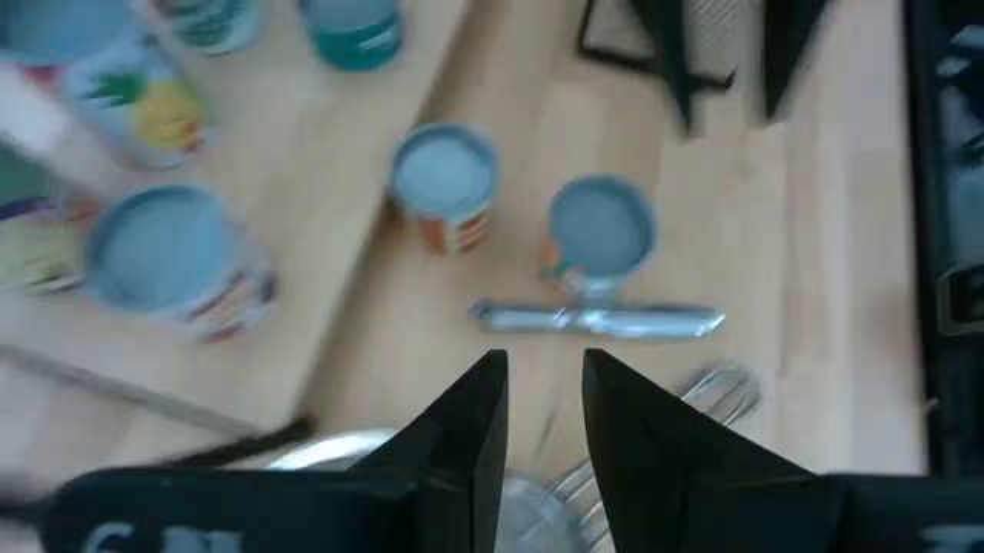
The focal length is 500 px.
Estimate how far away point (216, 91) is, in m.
0.316
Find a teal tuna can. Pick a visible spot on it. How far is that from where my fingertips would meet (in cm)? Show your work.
Where the fingertips would meet: at (543, 369), depth ≈ 11.0 cm
Teal tuna can: at (354, 25), depth ≈ 30.5 cm
Ahead = object depth - fingertip depth = 30.5 - 11.0 = 19.5 cm
Right of the fingertips ≈ -9.8 cm
Down from the fingertips ≈ -17.7 cm
Total distance = sqrt(ahead^2 + right^2 + down^2) = sqrt(19.5^2 + (-9.8)^2 + (-17.7)^2) = 28.1 cm
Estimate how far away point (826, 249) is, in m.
0.349
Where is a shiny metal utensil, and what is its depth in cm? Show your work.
Position in the image: (661, 321)
Edge pixels: (471, 317), (721, 323)
Apparent span = sqrt((721 - 471)^2 + (323 - 317)^2) = 250 px
True span ≈ 16.2 cm
Distance = focal length * true span / apparent span = 500 * 16.2 / 250 = 32.4 cm
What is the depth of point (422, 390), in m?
0.302
